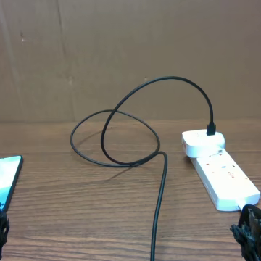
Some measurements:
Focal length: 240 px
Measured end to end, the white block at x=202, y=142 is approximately 71 mm.
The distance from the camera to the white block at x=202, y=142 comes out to 404 mm.
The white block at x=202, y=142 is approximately 49 mm in width.
